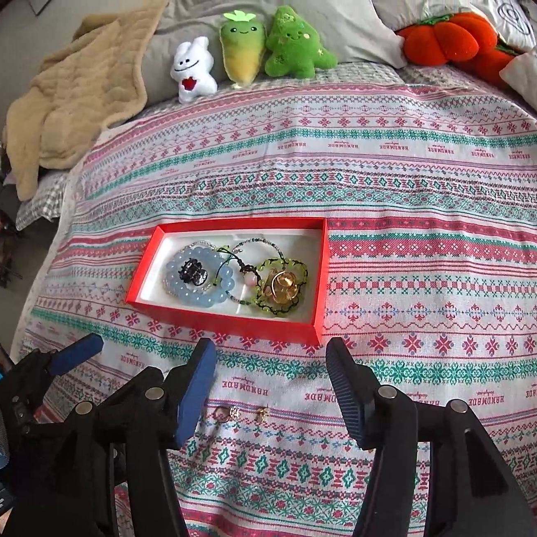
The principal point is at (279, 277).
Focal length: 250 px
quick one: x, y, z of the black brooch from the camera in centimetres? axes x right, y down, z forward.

[-7.1, -0.6, 22.3]

